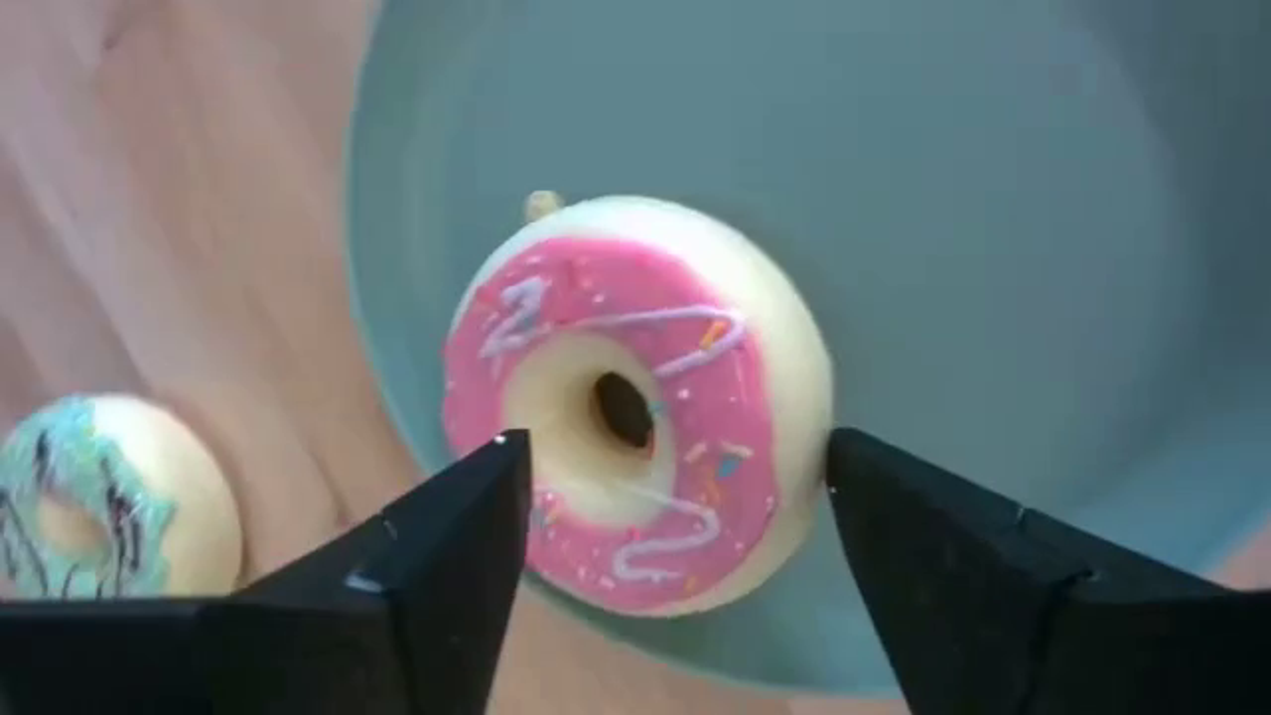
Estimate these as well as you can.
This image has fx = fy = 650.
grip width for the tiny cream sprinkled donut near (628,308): 69 millimeters
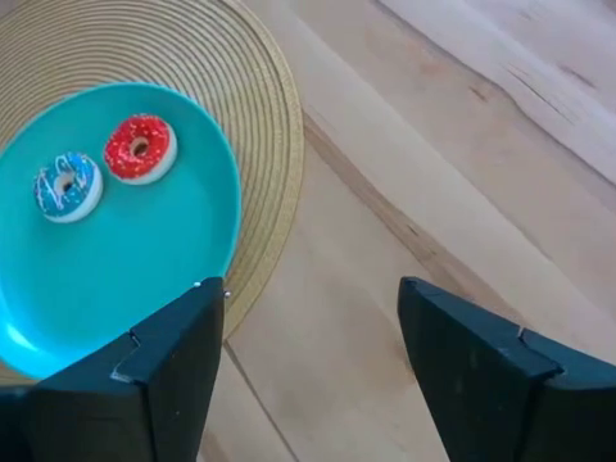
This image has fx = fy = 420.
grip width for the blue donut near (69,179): 47 millimeters
